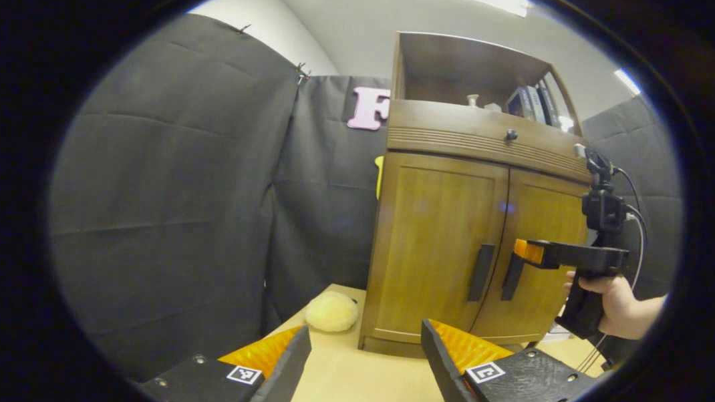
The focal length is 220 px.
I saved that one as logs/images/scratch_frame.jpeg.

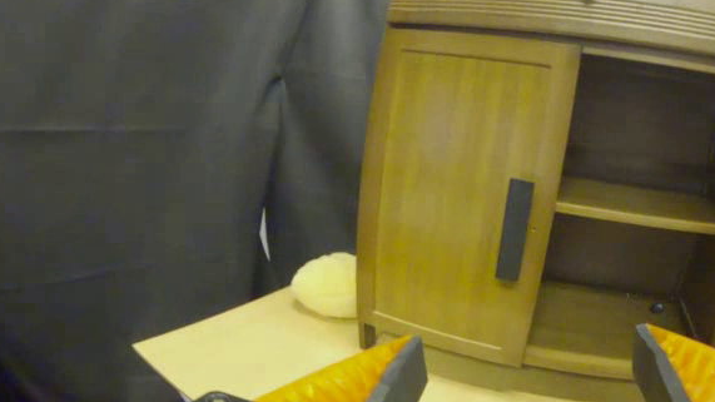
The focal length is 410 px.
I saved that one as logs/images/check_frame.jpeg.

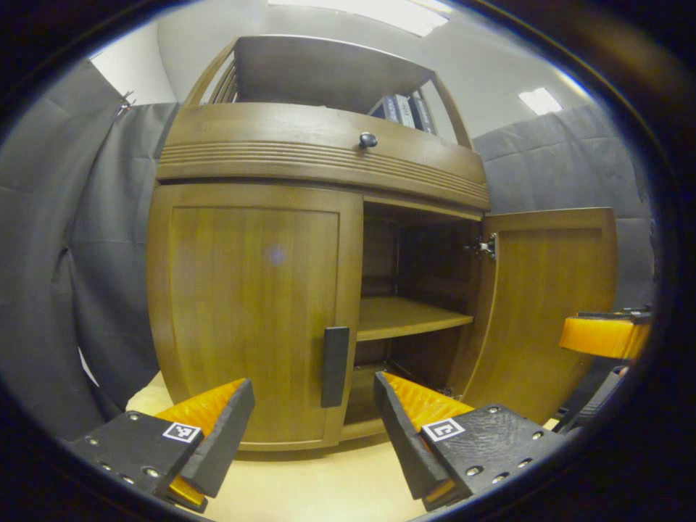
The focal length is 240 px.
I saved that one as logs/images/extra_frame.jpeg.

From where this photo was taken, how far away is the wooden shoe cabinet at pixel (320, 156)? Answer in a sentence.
The wooden shoe cabinet at pixel (320, 156) has a depth from the camera of 10 inches.
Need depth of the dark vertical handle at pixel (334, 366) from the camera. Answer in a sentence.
The dark vertical handle at pixel (334, 366) sits 11 inches from the camera.
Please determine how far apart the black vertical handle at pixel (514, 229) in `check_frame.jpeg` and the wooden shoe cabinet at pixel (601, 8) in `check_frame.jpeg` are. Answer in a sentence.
The black vertical handle at pixel (514, 229) in `check_frame.jpeg` and the wooden shoe cabinet at pixel (601, 8) in `check_frame.jpeg` sit about 12 inches from each other.
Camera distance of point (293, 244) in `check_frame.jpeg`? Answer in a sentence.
The estimated depth of point (293, 244) in `check_frame.jpeg` from the camera is 48 inches.
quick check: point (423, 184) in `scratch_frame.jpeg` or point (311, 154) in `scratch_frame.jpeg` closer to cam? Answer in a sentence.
Between point (423, 184) in `scratch_frame.jpeg` and point (311, 154) in `scratch_frame.jpeg`, the one more in the foreground is point (423, 184) in `scratch_frame.jpeg`.
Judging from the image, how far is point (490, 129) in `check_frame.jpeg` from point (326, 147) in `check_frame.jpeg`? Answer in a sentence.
Point (490, 129) in `check_frame.jpeg` and point (326, 147) in `check_frame.jpeg` are 27 inches apart.
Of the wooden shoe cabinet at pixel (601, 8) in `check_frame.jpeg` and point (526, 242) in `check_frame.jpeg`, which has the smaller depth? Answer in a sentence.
From the camera's viewpoint, the closer of the wooden shoe cabinet at pixel (601, 8) in `check_frame.jpeg` and point (526, 242) in `check_frame.jpeg` is the wooden shoe cabinet at pixel (601, 8) in `check_frame.jpeg`.
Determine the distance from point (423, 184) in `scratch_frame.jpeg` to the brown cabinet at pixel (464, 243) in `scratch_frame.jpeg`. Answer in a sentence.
The direct distance between point (423, 184) in `scratch_frame.jpeg` and the brown cabinet at pixel (464, 243) in `scratch_frame.jpeg` works out to 6 inches.
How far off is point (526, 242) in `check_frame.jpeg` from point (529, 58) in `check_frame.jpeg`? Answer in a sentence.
The distance of point (529, 58) in `check_frame.jpeg` from point (526, 242) in `check_frame.jpeg` is about 10 inches.
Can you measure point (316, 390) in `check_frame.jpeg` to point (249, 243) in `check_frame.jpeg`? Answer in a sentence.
Point (316, 390) in `check_frame.jpeg` and point (249, 243) in `check_frame.jpeg` sit about 41 inches from each other.
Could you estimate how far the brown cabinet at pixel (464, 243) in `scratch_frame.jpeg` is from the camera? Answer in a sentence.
The camera is separated from the brown cabinet at pixel (464, 243) in `scratch_frame.jpeg` by 14 inches.
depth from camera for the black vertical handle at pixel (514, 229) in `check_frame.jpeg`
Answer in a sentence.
The distance between the lens and the black vertical handle at pixel (514, 229) in `check_frame.jpeg` is 17 inches.
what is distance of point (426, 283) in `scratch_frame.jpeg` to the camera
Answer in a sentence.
The scene depth at point (426, 283) in `scratch_frame.jpeg` is 15 inches.
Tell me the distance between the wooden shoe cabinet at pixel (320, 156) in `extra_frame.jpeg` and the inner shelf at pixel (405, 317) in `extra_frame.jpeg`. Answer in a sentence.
The segment joining the wooden shoe cabinet at pixel (320, 156) in `extra_frame.jpeg` and the inner shelf at pixel (405, 317) in `extra_frame.jpeg` has a length of 13 inches.
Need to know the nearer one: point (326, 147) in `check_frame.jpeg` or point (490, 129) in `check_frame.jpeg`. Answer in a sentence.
When point (326, 147) in `check_frame.jpeg` and point (490, 129) in `check_frame.jpeg` are compared by distance to the camera, the closer is point (490, 129) in `check_frame.jpeg`.
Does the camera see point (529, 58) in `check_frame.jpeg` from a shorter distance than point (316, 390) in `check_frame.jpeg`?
no
